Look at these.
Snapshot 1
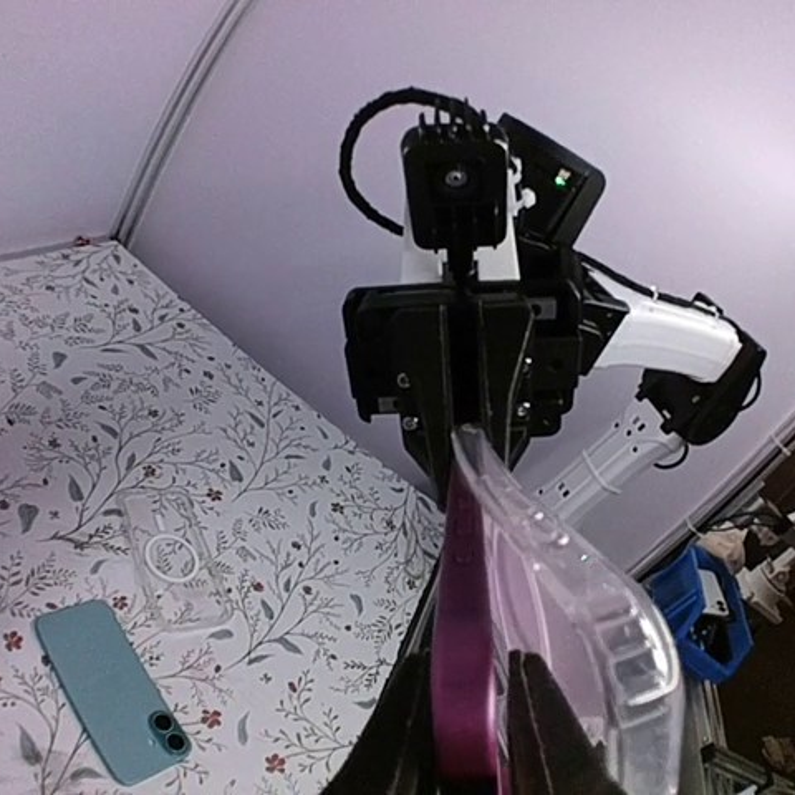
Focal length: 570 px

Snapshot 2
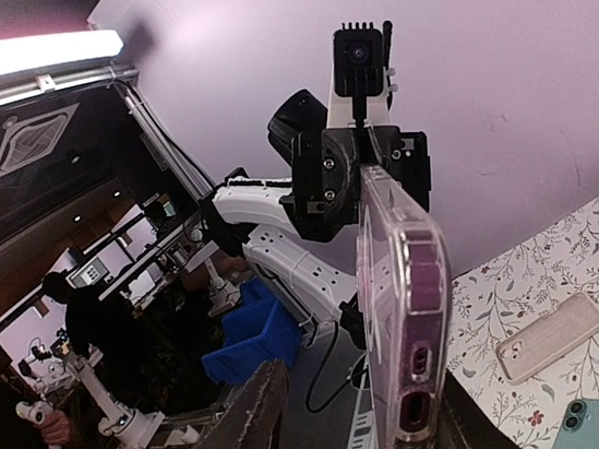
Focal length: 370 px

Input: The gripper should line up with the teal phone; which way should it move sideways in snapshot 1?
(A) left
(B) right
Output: A
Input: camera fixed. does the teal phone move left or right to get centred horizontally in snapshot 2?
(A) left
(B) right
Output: A
